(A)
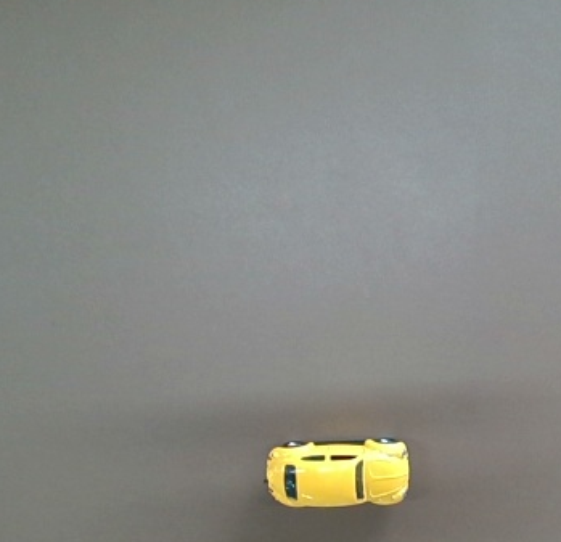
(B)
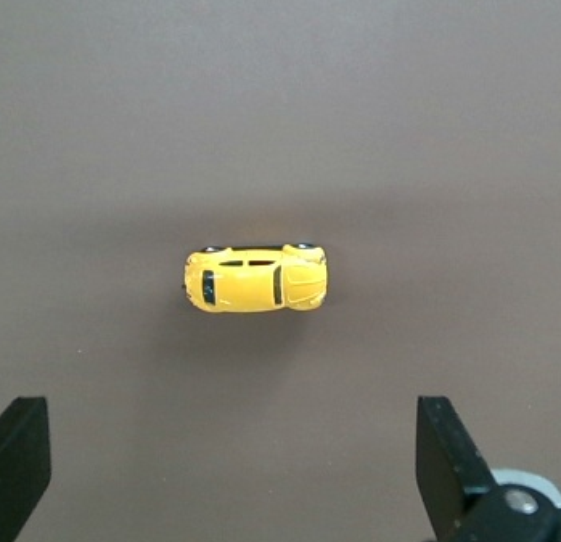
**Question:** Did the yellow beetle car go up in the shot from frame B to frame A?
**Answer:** no

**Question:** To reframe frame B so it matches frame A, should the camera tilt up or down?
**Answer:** up

